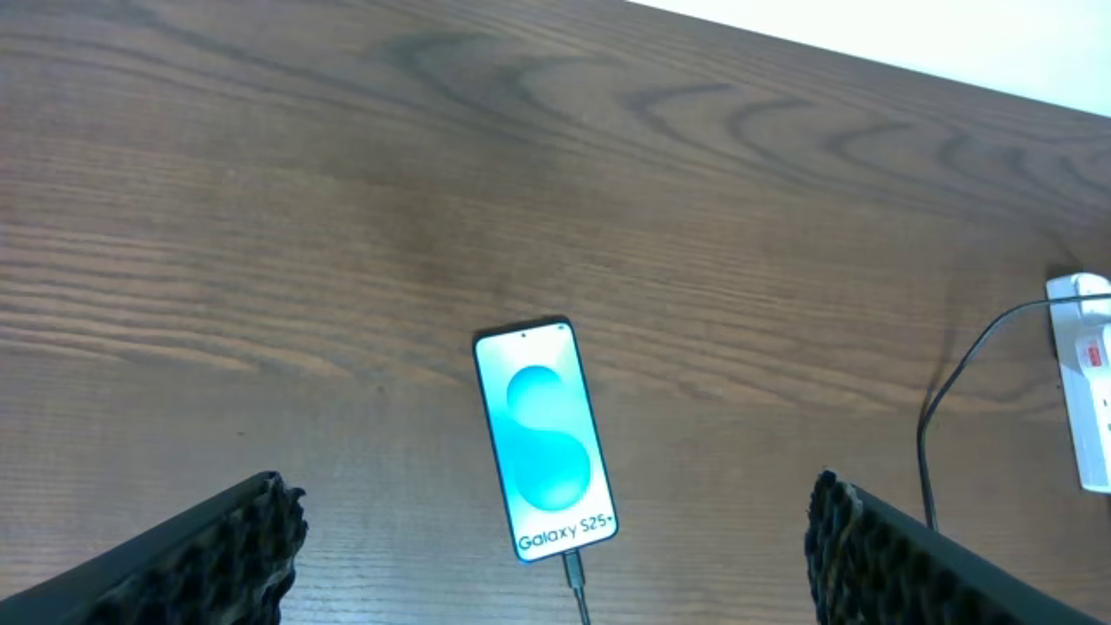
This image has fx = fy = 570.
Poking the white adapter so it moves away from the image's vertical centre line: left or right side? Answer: left
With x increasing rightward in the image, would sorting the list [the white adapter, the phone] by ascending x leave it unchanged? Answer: no
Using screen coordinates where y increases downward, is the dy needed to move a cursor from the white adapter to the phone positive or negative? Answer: positive
